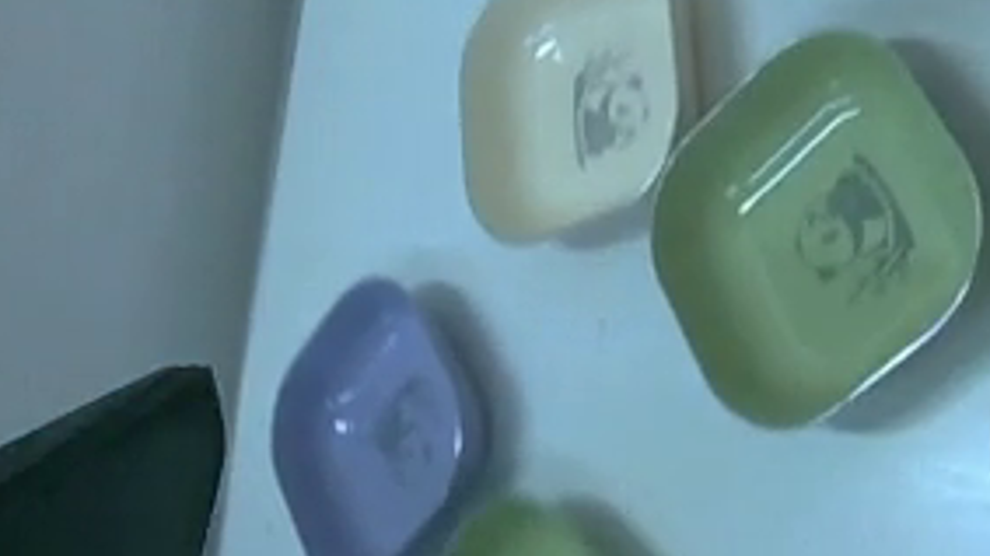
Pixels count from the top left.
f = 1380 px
> Set the gripper width for the green plate @ column 816, row 236: how wide is it?
1. 7 centimeters
2. 14 centimeters
3. 54 centimeters
4. 28 centimeters
2.
> Camera distance of the lavender plate @ column 383, row 417?
1. 160 centimeters
2. 709 centimeters
3. 76 centimeters
4. 336 centimeters
3.
> Give the depth of the pale plate @ column 575, row 57 relative to the camera.
1. 70 centimeters
2. 285 centimeters
3. 142 centimeters
1.
> How much is the distance from the lavender plate @ column 383, row 417 to the pale plate @ column 575, row 57?
1. 39 centimeters
2. 23 centimeters
3. 115 centimeters
4. 67 centimeters
2.
> The green plate @ column 816, row 236 — depth?
1. 108 centimeters
2. 58 centimeters
2.
